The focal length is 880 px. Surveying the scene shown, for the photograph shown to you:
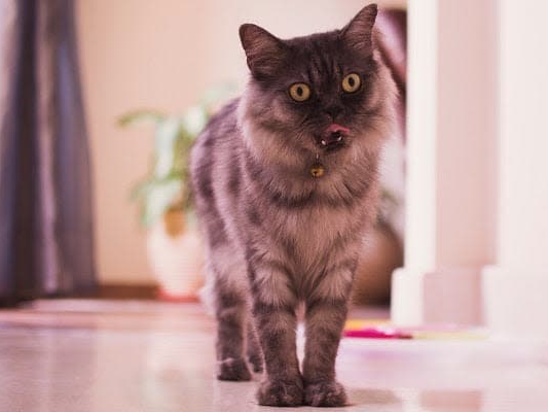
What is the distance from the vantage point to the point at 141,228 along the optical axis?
5235 millimetres

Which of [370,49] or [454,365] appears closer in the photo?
[370,49]

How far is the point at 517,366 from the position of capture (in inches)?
79.8

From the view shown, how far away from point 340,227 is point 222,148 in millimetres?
360

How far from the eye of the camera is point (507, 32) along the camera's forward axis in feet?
8.07

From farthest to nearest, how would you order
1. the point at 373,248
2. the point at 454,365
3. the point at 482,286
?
the point at 373,248
the point at 482,286
the point at 454,365

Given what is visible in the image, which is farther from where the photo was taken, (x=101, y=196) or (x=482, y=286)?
(x=101, y=196)

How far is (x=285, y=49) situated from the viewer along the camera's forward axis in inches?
57.0

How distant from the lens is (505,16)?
8.14 feet

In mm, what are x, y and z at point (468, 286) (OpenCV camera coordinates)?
(562, 233, 2543)

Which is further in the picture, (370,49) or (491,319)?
(491,319)

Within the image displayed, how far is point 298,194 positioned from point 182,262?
11.3ft

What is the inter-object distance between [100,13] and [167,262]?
5.93 feet

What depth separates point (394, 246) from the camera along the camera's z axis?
4.70 metres

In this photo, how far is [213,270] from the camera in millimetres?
1854

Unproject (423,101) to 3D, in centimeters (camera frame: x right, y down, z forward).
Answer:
(45, -32, 268)

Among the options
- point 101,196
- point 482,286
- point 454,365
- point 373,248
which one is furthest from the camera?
point 101,196

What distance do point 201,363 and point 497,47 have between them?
1265 millimetres

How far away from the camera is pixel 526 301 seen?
7.12ft

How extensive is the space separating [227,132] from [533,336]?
95 cm

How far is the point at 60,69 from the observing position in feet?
15.4

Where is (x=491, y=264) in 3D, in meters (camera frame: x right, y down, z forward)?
(0.64, 0.17, 2.58)

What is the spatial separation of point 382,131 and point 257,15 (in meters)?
4.14
